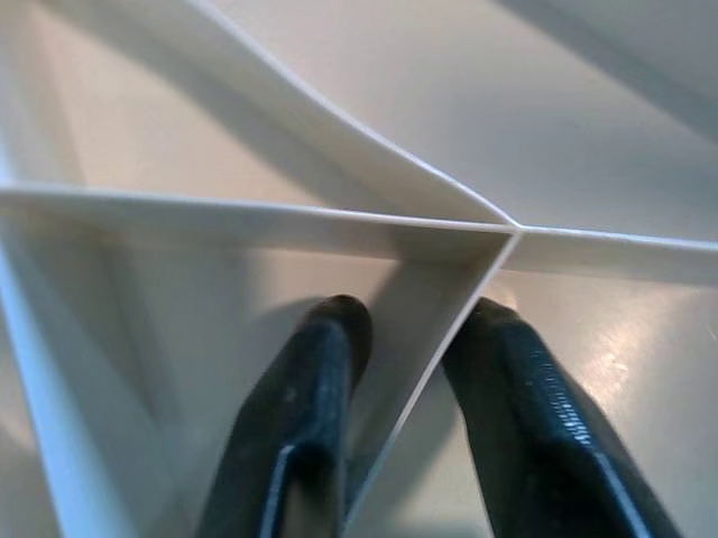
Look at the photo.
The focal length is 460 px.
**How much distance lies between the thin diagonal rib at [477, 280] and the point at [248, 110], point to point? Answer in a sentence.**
The segment joining the thin diagonal rib at [477, 280] and the point at [248, 110] has a length of 67 millimeters.

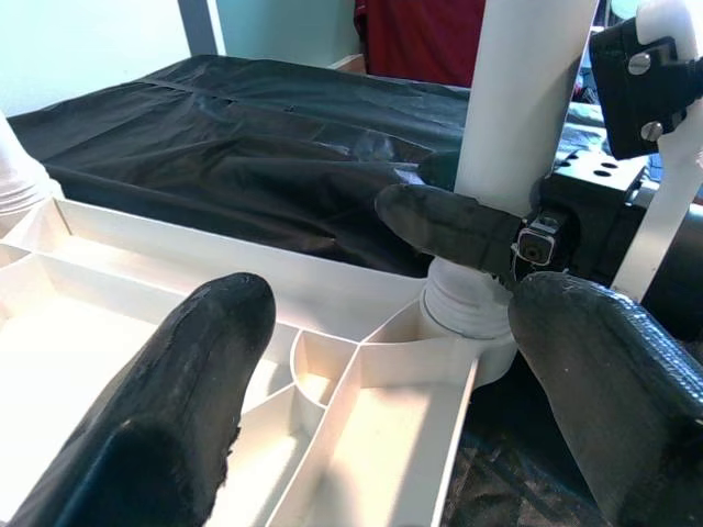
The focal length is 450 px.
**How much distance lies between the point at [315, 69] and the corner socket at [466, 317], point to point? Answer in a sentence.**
The segment joining the point at [315, 69] and the corner socket at [466, 317] has a length of 501 millimeters.

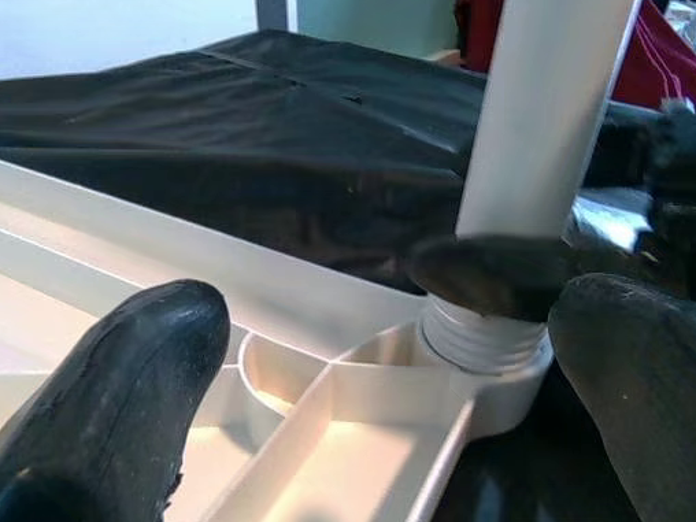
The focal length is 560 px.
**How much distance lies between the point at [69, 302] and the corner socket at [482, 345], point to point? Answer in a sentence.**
The segment joining the point at [69, 302] and the corner socket at [482, 345] has a length of 175 millimeters.

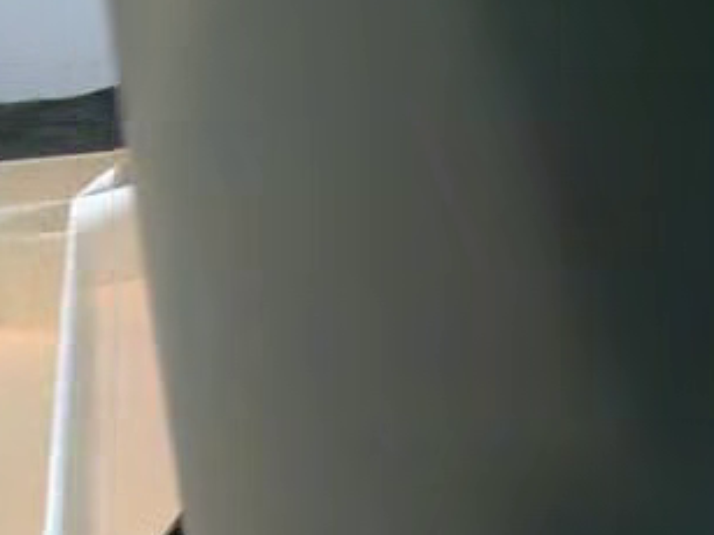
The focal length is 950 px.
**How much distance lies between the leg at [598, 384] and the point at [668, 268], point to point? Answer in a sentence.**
The segment joining the leg at [598, 384] and the point at [668, 268] has a length of 7 millimeters.

